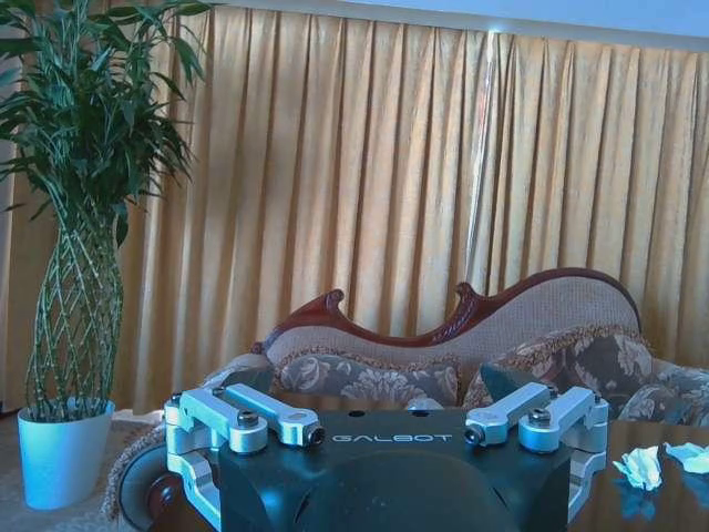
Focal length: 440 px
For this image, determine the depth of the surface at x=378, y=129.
Estimated at 2.40 m.
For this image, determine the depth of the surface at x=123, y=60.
Estimated at 1.87 m.
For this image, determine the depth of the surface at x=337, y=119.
Estimated at 2.40 m.
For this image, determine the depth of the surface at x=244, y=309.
Estimated at 2.45 m.
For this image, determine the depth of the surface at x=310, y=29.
Estimated at 2.38 m.
